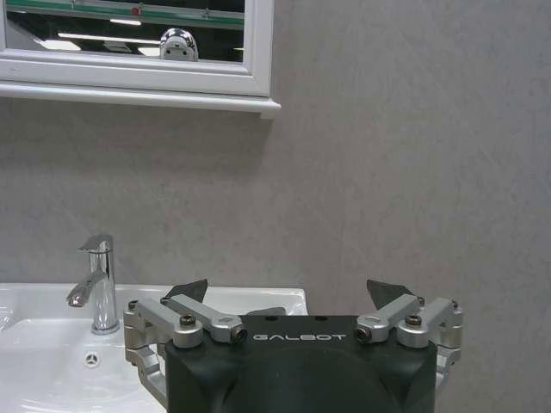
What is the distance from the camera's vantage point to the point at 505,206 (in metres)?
0.758

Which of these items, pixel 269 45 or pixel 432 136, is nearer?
pixel 269 45

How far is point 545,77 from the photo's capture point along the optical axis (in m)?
0.721

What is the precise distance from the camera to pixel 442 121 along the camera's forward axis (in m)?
0.719

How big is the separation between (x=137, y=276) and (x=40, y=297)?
0.630 ft

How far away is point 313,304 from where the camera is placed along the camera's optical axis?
0.759 meters

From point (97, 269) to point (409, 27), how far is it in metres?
0.782

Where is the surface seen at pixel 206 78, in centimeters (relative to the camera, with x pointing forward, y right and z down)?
(56.1, -11.0, -21.9)

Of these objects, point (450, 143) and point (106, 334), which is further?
point (450, 143)

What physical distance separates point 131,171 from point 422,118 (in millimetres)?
623

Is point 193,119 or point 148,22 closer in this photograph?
point 148,22

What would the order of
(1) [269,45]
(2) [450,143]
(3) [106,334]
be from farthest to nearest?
1. (2) [450,143]
2. (3) [106,334]
3. (1) [269,45]

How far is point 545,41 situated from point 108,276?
3.349 ft

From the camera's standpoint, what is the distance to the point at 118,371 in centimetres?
60.5

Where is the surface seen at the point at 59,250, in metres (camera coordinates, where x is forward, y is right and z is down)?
(0.694, -0.443, 0.088)

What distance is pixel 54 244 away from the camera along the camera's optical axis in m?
0.691

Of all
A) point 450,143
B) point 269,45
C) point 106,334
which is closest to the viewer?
point 269,45

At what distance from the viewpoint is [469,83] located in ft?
2.332

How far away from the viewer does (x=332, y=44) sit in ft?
2.221

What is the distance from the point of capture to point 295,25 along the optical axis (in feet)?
2.184

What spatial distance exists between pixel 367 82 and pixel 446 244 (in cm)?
40.7

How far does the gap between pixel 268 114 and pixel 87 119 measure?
1.181 ft

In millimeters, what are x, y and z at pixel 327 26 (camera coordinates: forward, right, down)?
(671, 113, -369)
